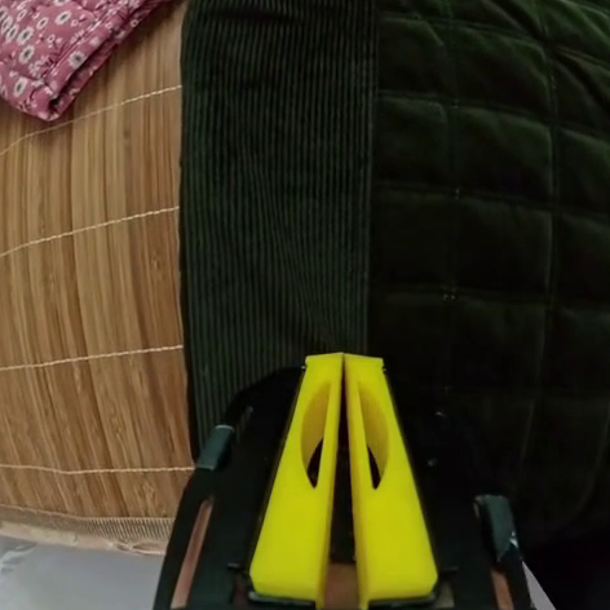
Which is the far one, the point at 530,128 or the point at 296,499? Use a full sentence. Of the point at 530,128 and the point at 296,499, the one farther from the camera is the point at 530,128.
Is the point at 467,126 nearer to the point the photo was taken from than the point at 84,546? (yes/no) yes
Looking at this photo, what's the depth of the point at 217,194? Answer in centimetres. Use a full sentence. The point at 217,194 has a depth from the camera of 13.8 centimetres.
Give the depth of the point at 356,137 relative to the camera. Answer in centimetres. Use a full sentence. The picture puts the point at 356,137 at a depth of 13.8 centimetres.
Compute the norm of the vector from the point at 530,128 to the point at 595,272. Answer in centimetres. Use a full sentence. The direct distance between the point at 530,128 and the point at 595,272 works out to 7.1 centimetres.
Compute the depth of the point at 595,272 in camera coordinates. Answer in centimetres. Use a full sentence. From where the picture was taken, the point at 595,272 is about 13.4 centimetres away.
